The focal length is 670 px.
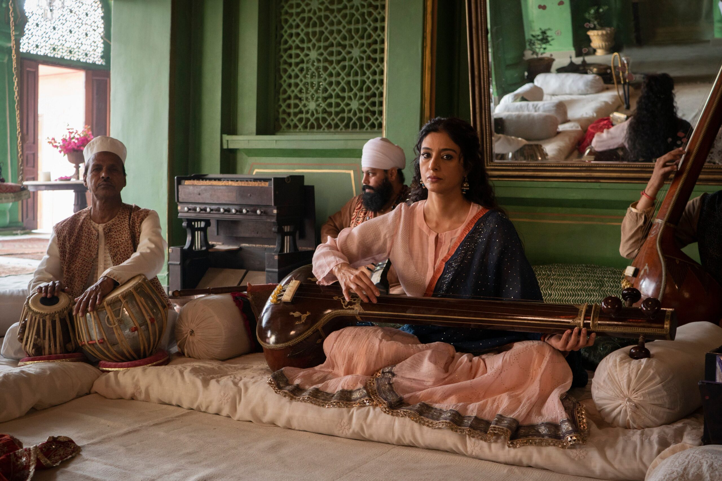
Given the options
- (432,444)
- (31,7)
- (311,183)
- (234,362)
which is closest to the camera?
(432,444)

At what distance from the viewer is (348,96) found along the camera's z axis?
17.7 ft

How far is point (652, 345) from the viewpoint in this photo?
2475 millimetres

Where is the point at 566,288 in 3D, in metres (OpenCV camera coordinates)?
(1.22, 0.29, 3.98)

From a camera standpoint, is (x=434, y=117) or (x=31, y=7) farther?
(x=31, y=7)

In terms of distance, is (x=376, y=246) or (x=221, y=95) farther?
(x=221, y=95)

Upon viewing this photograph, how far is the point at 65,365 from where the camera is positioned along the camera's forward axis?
296 cm

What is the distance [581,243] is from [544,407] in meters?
2.42

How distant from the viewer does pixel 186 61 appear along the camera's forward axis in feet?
18.9

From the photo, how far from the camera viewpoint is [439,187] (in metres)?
2.82

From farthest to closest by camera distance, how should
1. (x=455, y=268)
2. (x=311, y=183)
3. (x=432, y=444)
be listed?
(x=311, y=183) > (x=455, y=268) > (x=432, y=444)

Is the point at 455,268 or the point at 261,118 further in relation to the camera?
the point at 261,118

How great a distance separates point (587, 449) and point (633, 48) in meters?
2.83

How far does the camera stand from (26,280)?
19.0 ft

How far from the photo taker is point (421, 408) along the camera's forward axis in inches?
93.4

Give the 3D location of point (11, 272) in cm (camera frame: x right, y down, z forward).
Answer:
(-347, 32, 668)

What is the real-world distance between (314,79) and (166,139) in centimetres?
133

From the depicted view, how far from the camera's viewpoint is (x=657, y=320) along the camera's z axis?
7.25 feet

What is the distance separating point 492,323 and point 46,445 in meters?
1.59

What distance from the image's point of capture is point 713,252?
3.22 metres

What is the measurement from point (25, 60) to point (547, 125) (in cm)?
907

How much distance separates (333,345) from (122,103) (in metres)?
3.96

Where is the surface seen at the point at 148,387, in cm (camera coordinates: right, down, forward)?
(-92, 63, 290)
